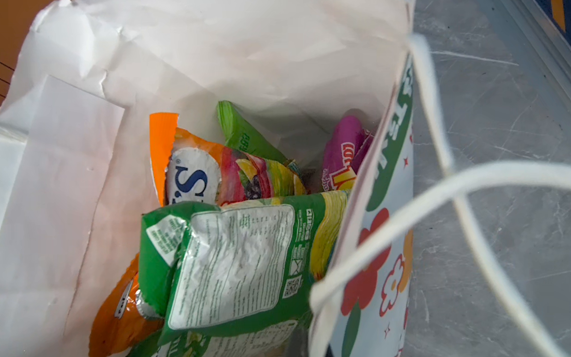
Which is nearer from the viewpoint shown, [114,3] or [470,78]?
[114,3]

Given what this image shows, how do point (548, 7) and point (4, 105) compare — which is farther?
point (548, 7)

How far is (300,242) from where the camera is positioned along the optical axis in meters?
0.16

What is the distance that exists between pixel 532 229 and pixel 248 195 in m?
0.28

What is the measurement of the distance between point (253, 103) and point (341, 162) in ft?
0.26

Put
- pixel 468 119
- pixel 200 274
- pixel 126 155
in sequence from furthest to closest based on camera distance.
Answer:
pixel 468 119 > pixel 126 155 > pixel 200 274

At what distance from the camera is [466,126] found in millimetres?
326

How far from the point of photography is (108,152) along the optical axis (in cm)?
20.5

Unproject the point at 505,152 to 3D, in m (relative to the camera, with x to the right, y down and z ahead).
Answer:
(0.229, -0.026, 0.305)

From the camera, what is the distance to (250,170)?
0.630ft

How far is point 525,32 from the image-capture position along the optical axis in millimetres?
351

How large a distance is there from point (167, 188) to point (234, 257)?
5.0cm

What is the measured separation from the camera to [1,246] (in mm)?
169

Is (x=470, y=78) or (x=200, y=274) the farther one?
(x=470, y=78)

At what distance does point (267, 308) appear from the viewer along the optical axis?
0.17 metres

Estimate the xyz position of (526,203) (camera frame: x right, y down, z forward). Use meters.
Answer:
(0.235, 0.023, 0.286)

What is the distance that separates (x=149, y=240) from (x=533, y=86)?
38.8 centimetres

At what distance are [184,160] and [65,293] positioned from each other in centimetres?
10.9

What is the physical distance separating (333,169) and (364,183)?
0.434 ft

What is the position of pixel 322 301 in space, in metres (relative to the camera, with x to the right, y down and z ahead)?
(0.010, 0.031, 0.084)

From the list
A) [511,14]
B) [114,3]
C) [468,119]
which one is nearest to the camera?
[114,3]

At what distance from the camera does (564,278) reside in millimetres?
262

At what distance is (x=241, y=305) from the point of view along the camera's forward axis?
15.7 cm
